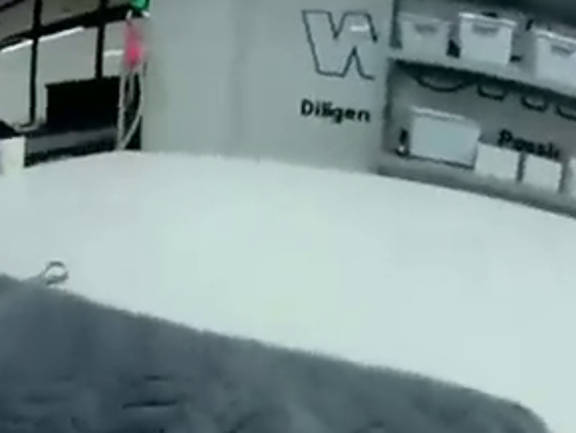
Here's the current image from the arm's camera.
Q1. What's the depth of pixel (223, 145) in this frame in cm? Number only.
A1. 283.4

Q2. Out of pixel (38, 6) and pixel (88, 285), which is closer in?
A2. pixel (88, 285)

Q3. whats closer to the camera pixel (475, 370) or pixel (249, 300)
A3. pixel (475, 370)

